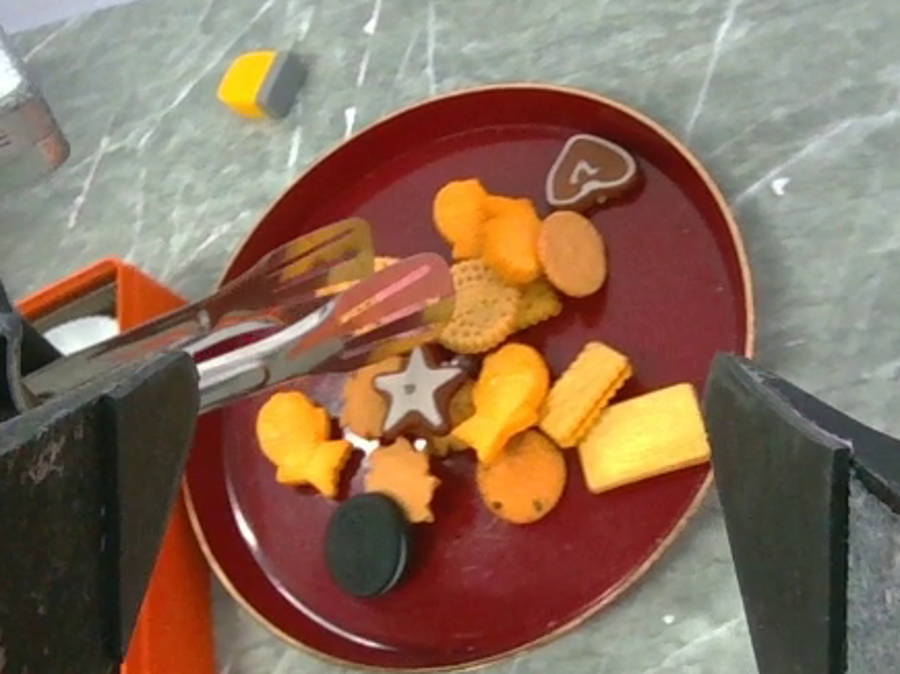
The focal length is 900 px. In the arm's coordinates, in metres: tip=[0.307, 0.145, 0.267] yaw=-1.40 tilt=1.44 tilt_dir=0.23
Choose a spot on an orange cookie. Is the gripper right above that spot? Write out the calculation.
Orange cookie: at (520, 482)
Where the gripper would land: (742, 627)
Error right in the picture ~ -0.085 m
Error up in the picture ~ 0.064 m
Picture right, in the arm's axes = (cos(yaw), sin(yaw)) = (cos(-1.40), sin(-1.40)) = (0.170, -0.985)
Picture up, in the arm's axes = (-sin(yaw), cos(yaw)) = (0.985, 0.170)
Move = error right * picture right + error up * picture up = -0.085 * (0.170, -0.985) + 0.064 * (0.985, 0.170) = (0.049, 0.095) m
Goal = tip + move = (0.307, 0.145) + (0.049, 0.095) = (0.356, 0.240) m
Length of the move = sqrt(0.049**2 + 0.095**2) = 0.107 m
Lined up (within 0.02 m)? 0.107 >= 0.02, so no
